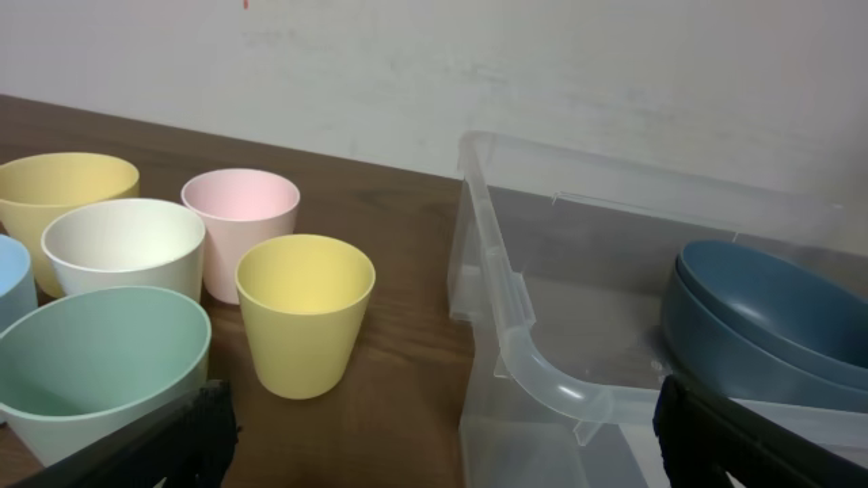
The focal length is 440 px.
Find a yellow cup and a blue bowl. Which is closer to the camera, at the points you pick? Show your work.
Yellow cup: pixel (305, 277), depth ≈ 29.3 cm
Blue bowl: pixel (788, 309), depth ≈ 39.4 cm
Compare the depths: 29.3 < 39.4
Closer: yellow cup
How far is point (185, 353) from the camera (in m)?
0.220
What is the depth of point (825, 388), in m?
0.284
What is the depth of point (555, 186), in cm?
38.3
